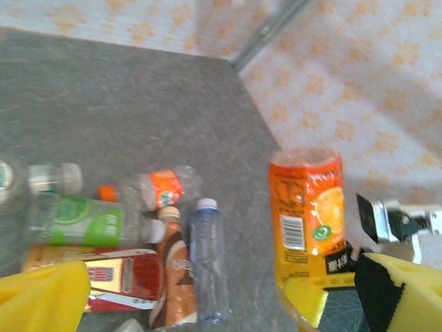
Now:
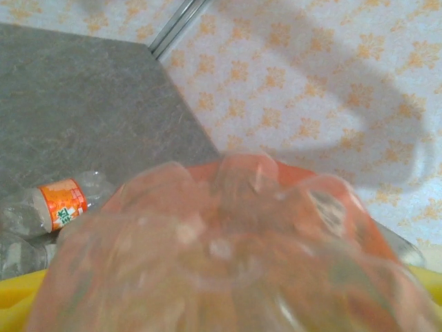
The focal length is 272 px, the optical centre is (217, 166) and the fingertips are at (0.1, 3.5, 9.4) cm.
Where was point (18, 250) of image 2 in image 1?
[135, 217]
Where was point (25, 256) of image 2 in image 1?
[139, 224]
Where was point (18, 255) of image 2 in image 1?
[135, 222]
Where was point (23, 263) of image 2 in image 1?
[137, 229]
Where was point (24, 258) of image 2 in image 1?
[138, 225]
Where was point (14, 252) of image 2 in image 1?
[133, 219]
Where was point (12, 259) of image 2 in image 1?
[131, 224]
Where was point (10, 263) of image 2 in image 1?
[130, 226]
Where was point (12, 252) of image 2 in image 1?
[131, 219]
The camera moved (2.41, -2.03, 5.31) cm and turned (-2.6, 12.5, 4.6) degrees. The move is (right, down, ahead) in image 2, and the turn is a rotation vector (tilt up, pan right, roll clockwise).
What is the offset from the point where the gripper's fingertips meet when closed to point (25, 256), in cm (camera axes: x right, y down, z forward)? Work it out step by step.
In image 1: (139, 224)
Lens distortion: small
With the camera's turn undone = (139, 224) rotated by (2.6, -12.5, -4.6) degrees = (76, 225)
Parallax in x = 76 − 25 = 51 px
Pixels from centre = 76 − 217 = -141 px
Depth = (focal length × move right − pixels from centre × move ahead) ÷ parallax = (272 × 2.41 − (-141) × 5.31) ÷ 51 = (655.52 − (-748.71)) ÷ 51 = 1404.23 ÷ 51 = 27.5 cm
Right of the camera ≈ -19.7 cm
Down from the camera ≈ 9.1 cm
Offset = (right, down, depth) − fingertips = (-19.7, 9.1, 27.5) − (0.1, 3.5, 9.4) = (-19.8, 5.6, 18.1) cm
Between the fingers? no
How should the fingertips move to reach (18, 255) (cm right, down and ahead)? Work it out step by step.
In image 1: (135, 222)
Lens distortion: small
With the camera's turn undone = (135, 222) rotated by (2.6, -12.5, -4.6) degrees = (71, 223)
Parallax in x = 71 − 18 = 53 px
Pixels from centre = 71 − 217 = -146 px
Depth = (focal length × move right − pixels from centre × move ahead) ÷ parallax = (272 × 2.41 − (-146) × 5.31) ÷ 53 = (655.52 − (-775.26)) ÷ 53 = 1430.78 ÷ 53 = 27.0 cm
Right of the camera ≈ -20.0 cm
Down from the camera ≈ 8.9 cm
Offset = (right, down, depth) − fingertips = (-20.0, 8.9, 27.0) − (0.1, 3.5, 9.4) = (-20.1, 5.4, 17.6) cm
Between the fingers? no
